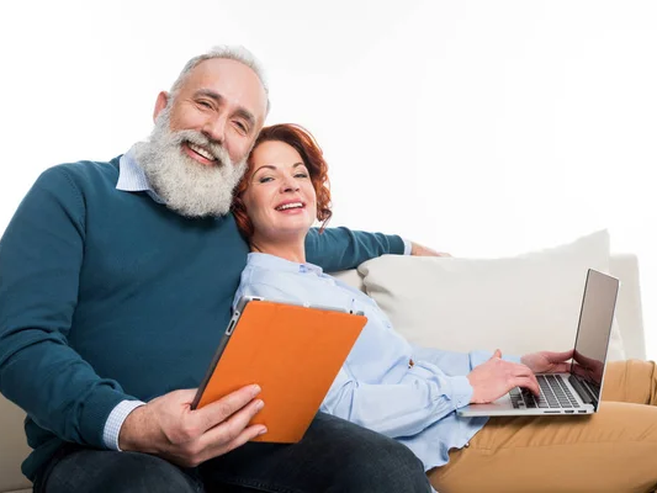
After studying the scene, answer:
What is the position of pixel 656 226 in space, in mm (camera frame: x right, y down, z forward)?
(1501, -93, 3472)

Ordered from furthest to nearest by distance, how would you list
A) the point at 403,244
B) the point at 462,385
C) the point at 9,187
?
the point at 9,187, the point at 403,244, the point at 462,385

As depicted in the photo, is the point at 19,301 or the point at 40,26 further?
the point at 40,26

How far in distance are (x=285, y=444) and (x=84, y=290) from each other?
50 cm

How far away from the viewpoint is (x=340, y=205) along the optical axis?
3.11 m

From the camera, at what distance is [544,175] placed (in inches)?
131

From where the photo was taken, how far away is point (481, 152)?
326cm

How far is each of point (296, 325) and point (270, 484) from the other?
426mm

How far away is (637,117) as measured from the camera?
339cm

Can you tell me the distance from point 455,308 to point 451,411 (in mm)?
601

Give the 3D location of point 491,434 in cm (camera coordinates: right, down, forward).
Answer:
(35, 41, 163)

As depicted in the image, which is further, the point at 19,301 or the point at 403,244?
the point at 403,244

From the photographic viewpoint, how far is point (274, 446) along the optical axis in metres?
1.46

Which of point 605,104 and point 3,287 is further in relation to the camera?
point 605,104

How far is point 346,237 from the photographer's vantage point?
2.30 m

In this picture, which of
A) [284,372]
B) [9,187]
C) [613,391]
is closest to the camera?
[284,372]

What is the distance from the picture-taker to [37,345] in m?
1.28

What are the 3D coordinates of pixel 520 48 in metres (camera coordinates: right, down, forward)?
(0.84, -0.86, 3.29)

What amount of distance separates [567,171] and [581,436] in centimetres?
195

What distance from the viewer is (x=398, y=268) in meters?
2.28

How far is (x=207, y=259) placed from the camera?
67.6 inches

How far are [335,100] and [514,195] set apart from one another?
89 centimetres

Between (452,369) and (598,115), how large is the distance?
1.86m
